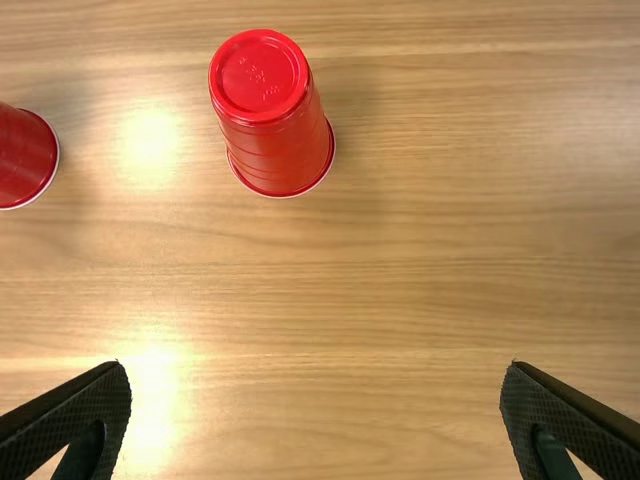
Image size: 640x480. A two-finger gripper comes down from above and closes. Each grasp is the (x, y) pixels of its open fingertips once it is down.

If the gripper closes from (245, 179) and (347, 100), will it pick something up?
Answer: No

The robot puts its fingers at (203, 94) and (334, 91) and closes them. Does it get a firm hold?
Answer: Yes

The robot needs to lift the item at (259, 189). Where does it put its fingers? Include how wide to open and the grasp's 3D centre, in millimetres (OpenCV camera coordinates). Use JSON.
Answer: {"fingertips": [[208, 134], [330, 95]], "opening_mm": 88, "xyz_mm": [-30, -87, 265]}

